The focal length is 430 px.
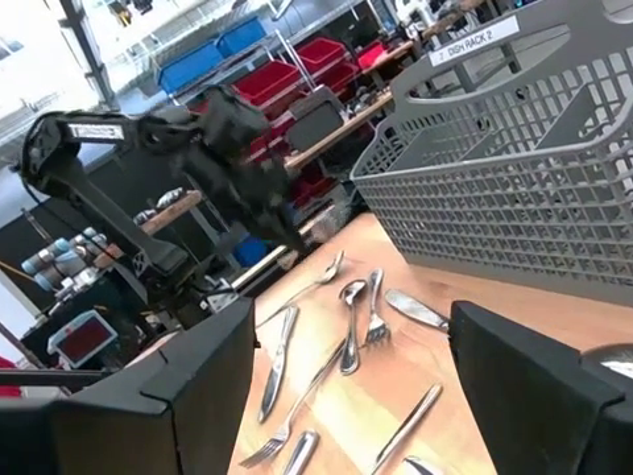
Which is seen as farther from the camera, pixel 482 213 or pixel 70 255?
pixel 70 255

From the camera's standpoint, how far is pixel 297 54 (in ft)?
12.331

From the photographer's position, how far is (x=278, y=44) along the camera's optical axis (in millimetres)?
3748

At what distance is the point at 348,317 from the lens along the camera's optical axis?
513mm

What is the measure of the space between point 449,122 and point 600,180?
221 millimetres

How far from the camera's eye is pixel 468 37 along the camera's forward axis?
36.9cm

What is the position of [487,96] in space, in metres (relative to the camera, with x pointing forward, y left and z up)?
(0.392, -0.157, 0.129)

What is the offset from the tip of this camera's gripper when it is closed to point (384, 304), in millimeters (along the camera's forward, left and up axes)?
(382, -68, -57)

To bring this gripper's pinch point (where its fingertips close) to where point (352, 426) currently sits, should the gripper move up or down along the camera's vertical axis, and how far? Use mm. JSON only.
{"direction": "down", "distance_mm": 137}

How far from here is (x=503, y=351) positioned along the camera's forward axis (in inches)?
3.18

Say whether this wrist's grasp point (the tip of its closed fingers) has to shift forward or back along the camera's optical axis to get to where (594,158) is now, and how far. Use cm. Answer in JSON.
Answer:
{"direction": "forward", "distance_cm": 13.6}

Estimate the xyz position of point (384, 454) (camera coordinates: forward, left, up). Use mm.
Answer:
(305, -49, -156)

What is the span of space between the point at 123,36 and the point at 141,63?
0.901 ft

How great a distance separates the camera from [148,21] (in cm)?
400.8

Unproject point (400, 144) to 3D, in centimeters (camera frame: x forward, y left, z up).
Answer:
(52.2, -10.2, 11.3)

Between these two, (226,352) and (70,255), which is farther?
(70,255)

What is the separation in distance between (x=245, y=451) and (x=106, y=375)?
1.330ft

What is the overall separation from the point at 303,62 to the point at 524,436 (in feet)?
13.259

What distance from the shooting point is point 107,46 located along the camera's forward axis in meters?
3.945

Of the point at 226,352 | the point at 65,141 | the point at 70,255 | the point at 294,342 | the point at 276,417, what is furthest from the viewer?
the point at 70,255

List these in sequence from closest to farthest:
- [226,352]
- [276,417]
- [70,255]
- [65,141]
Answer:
1. [226,352]
2. [276,417]
3. [65,141]
4. [70,255]

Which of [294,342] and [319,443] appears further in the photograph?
[294,342]

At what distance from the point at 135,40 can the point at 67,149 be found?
3982 mm

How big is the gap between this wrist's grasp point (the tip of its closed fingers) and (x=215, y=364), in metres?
0.046

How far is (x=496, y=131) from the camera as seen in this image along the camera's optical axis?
1.309 feet

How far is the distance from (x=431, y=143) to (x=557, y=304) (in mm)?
225

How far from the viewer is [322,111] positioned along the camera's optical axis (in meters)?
3.232
